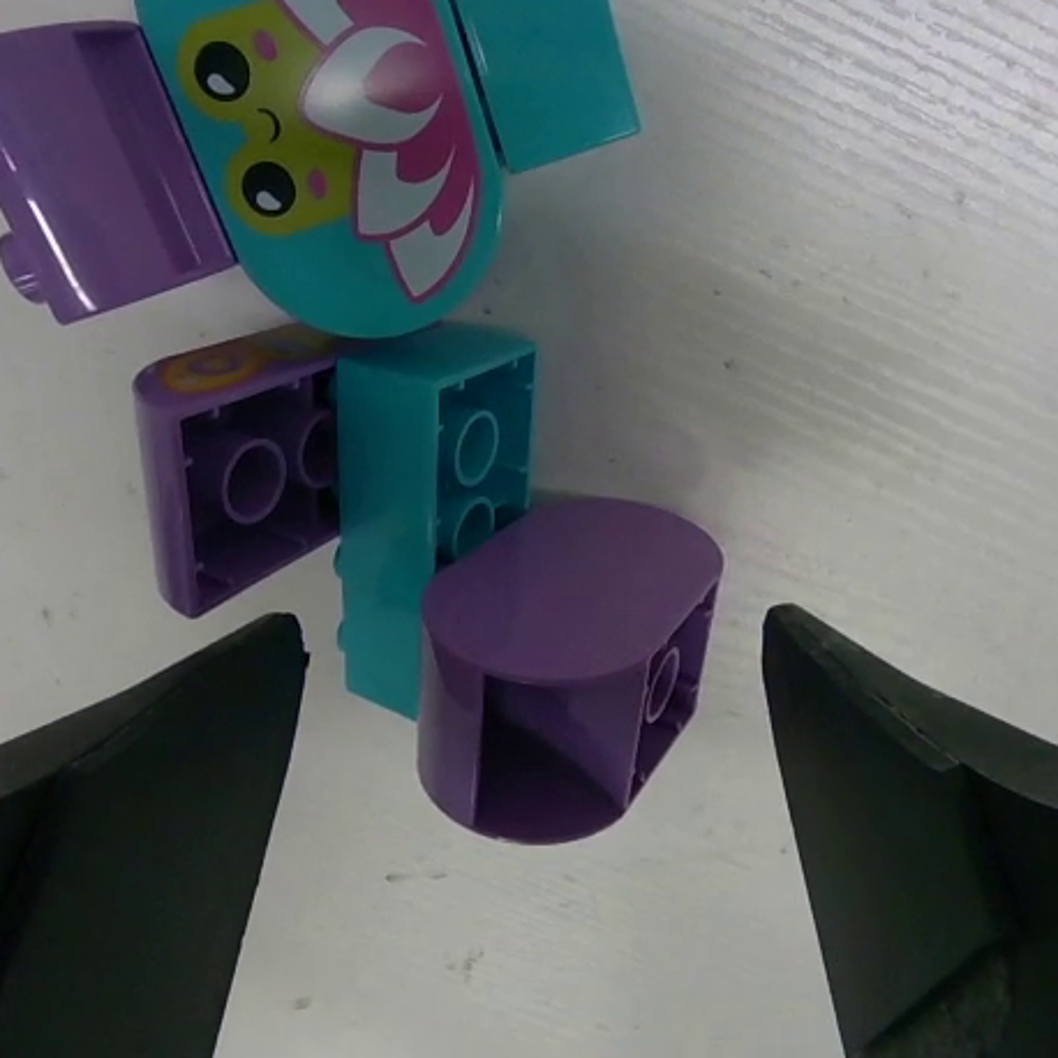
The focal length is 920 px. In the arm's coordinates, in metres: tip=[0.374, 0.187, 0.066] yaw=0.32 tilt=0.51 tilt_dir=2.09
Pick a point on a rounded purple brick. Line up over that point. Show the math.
Rounded purple brick: at (564, 664)
Spot straight below the gripper: (531, 628)
Error right in the picture ≈ 0.008 m
Error up in the picture ≈ 0.005 m (measured parallel to the ground, though from here the point appears below the landing spot)
Picture right, in the arm's axes = (cos(yaw), sin(yaw)) = (cos(0.32), sin(0.32)) = (0.949, 0.315)
Picture up, in the arm's axes = (-sin(yaw), cos(yaw)) = (-0.315, 0.949)
Move = error right × picture right + error up × picture up = 0.008 × (0.949, 0.315) + 0.005 × (-0.315, 0.949) = (0.006, 0.007) m
Target = tip + move = (0.374, 0.187) + (0.006, 0.007) = (0.380, 0.194) m
Distance to move = √(0.006² + 0.007²) = 0.009 m
Lined up to begin with (within 0.02 m)? 0.009 < 0.02, so yes
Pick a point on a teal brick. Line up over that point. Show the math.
Teal brick: at (428, 493)
Spot straight below the gripper: (531, 628)
Error right in the picture ≈ -0.016 m
Error up in the picture ≈ 0.023 m
Picture right, in the arm's axes = (cos(yaw), sin(yaw)) = (cos(0.32), sin(0.32)) = (0.949, 0.315)
Picture up, in the arm's axes = (-sin(yaw), cos(yaw)) = (-0.315, 0.949)
Move = error right × picture right + error up × picture up = -0.016 × (0.949, 0.315) + 0.023 × (-0.315, 0.949) = (-0.022, 0.017) m
Target = tip + move = (0.374, 0.187) + (-0.022, 0.017) = (0.352, 0.204) m
Distance to move = √((-0.022)² + 0.017²) = 0.028 m
Lined up to begin with (within 0.02 m)? 0.028 ≥ 0.02, so no
